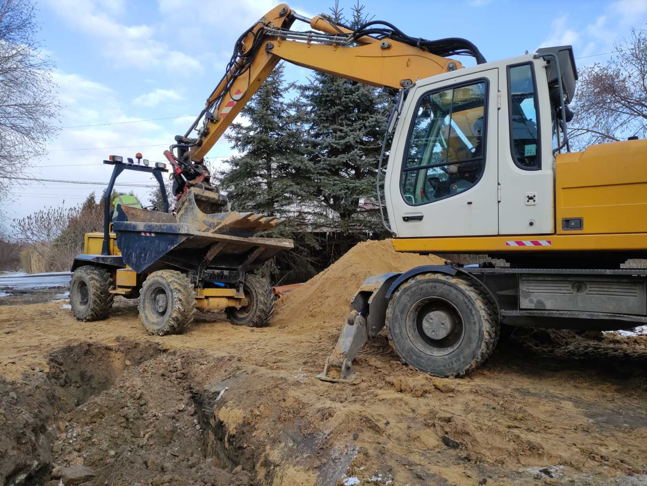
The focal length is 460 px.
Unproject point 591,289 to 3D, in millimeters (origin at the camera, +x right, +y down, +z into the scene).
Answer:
(2332, 407, 4031)

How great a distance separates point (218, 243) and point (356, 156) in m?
7.15

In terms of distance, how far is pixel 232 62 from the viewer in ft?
24.9

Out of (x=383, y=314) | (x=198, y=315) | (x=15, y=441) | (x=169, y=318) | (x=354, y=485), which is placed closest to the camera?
(x=354, y=485)

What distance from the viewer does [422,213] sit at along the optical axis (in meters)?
4.59

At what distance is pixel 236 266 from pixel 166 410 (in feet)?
11.0

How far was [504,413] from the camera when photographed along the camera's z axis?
3.56 meters

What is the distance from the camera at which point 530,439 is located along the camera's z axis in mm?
3078

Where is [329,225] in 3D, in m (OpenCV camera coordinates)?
(0.18, -0.52, 13.56)

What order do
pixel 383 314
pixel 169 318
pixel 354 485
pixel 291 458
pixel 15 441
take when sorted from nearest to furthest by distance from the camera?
pixel 354 485 < pixel 291 458 < pixel 15 441 < pixel 383 314 < pixel 169 318

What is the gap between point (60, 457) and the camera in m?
4.15

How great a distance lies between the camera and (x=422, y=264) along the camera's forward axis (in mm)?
10930

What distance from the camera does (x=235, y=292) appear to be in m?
7.81

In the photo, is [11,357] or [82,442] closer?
[82,442]

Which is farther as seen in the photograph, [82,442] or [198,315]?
[198,315]

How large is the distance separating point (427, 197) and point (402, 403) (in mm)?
1982

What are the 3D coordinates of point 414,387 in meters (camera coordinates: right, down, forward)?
(0.80, 1.27, 4.08)

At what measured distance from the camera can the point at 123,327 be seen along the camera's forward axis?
25.0 ft

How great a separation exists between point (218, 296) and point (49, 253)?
17.1 meters

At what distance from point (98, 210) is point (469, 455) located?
2293 centimetres

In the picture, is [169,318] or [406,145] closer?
[406,145]

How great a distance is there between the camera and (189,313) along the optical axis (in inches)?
265

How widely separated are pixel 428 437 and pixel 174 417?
272cm
